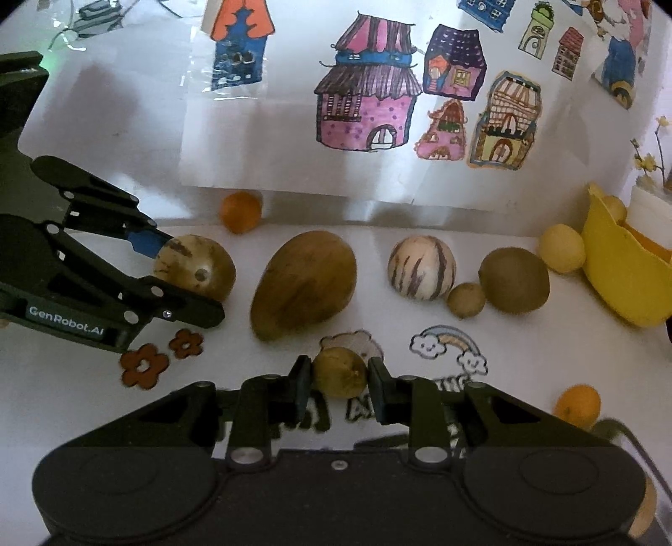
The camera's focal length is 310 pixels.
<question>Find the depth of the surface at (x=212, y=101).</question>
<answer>18.5 cm</answer>
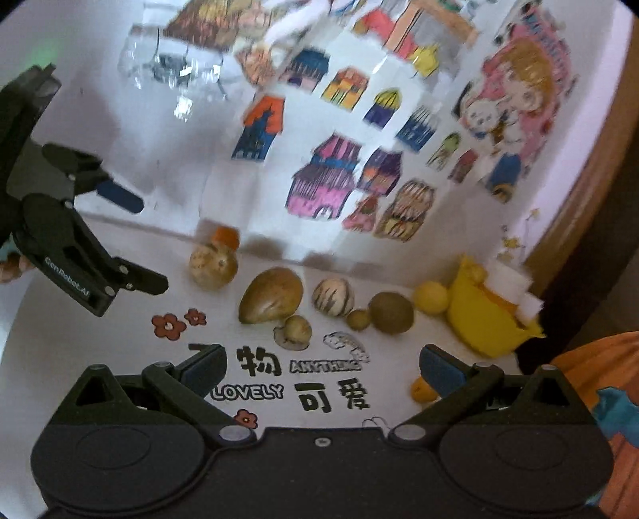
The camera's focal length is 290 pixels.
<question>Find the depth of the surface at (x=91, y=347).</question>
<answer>18.1 cm</answer>
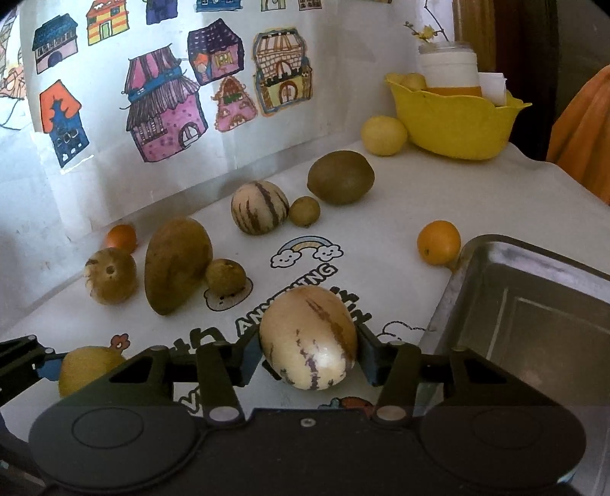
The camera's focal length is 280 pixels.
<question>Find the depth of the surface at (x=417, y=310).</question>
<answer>18.2 cm</answer>
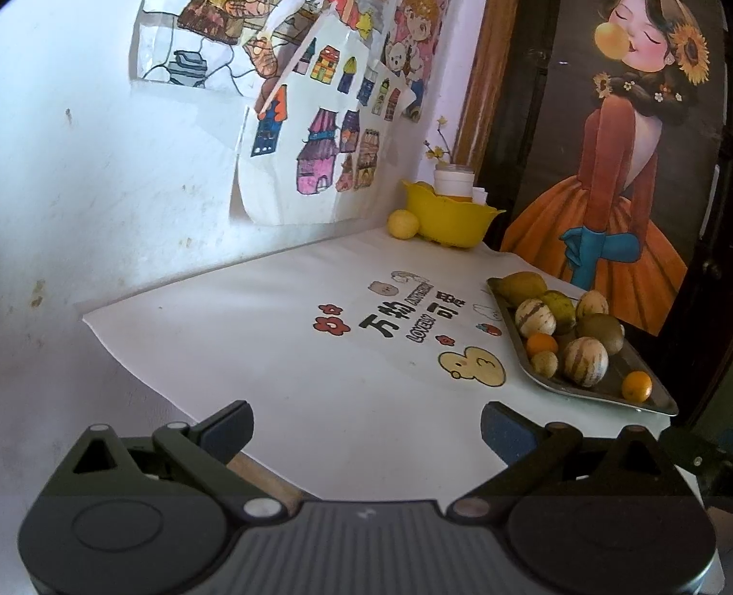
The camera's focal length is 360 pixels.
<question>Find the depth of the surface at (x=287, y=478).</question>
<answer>15.5 cm</answer>
